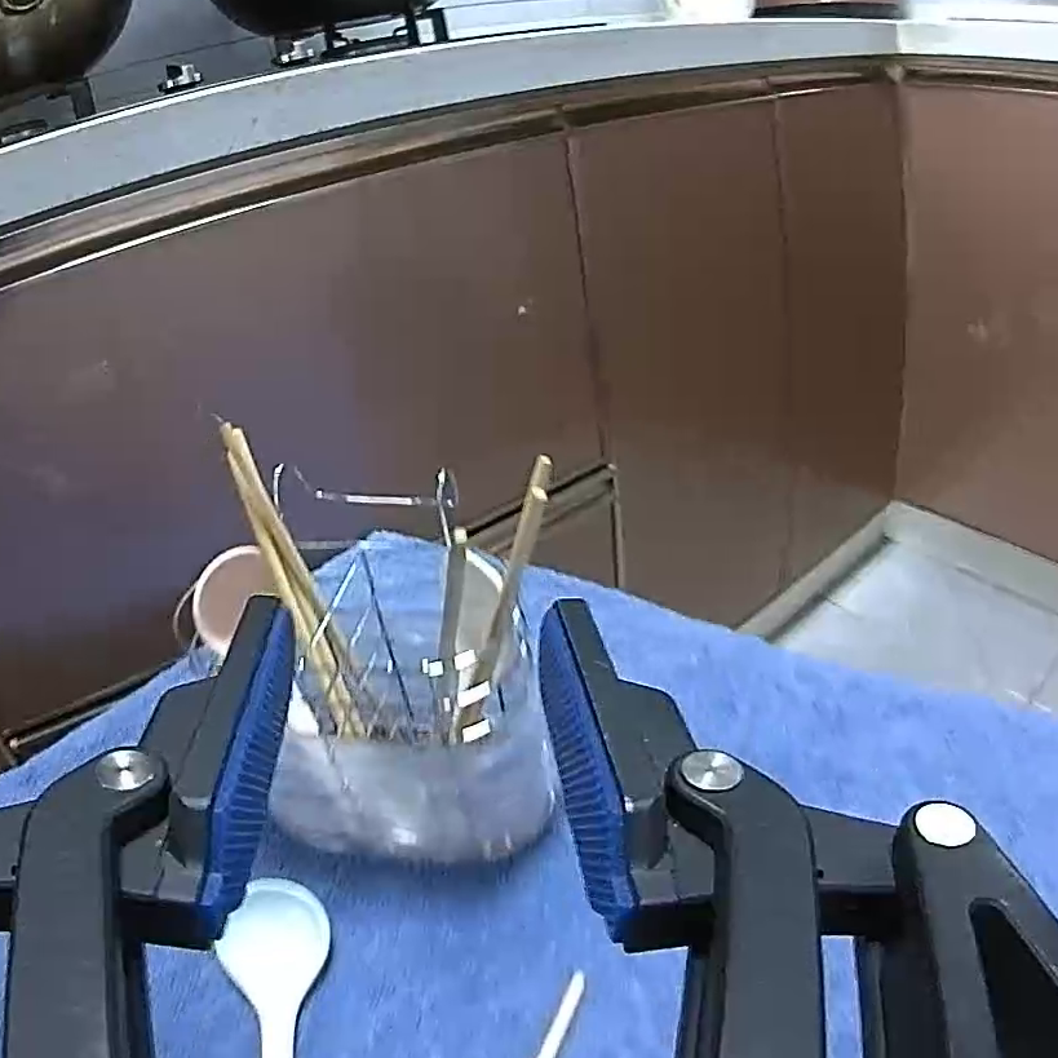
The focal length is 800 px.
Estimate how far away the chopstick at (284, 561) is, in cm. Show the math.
Actual span ≈ 14.3 cm
Endpoints: (228, 422), (356, 735)
Span in the image = √((356 - 228)² + (735 - 422)²) = 338 px
Depth = focal length · actual span / span in the image = 800 · 14.3 / 338 = 33.8 cm
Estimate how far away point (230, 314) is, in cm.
51.1
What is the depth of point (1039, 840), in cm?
23.8
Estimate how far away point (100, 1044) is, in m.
0.04
